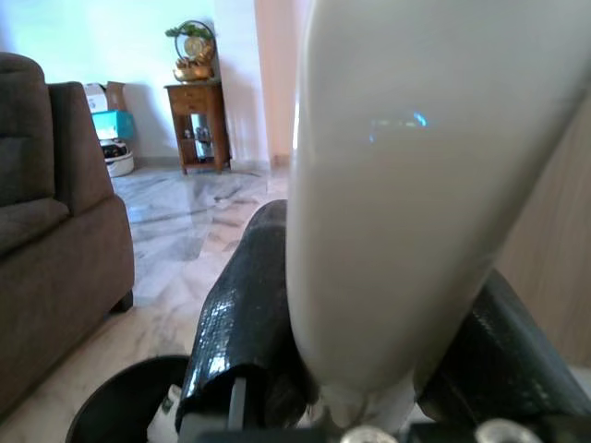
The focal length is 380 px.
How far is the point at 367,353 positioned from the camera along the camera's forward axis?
0.258 feet

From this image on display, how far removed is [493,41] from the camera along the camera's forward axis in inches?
2.16

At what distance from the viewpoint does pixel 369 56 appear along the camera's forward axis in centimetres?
5.9

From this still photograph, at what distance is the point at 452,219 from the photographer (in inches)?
2.48

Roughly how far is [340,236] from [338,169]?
0.012 m

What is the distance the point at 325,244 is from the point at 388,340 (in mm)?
26

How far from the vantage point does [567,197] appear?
0.874 m

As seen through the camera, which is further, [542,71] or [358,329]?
[358,329]

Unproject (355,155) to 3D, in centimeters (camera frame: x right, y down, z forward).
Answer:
(1.0, -1.0, 6.3)

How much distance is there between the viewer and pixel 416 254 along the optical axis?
67mm

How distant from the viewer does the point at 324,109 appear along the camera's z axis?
0.210 ft

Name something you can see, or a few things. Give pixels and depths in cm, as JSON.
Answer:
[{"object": "dustpan handle", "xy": [416, 185], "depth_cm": 6.2}]

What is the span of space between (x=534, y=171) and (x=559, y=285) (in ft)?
3.674

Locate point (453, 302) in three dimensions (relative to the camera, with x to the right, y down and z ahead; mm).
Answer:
(31, 16, 72)

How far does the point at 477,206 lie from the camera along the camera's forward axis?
63 mm

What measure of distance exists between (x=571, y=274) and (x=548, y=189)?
24.2 centimetres
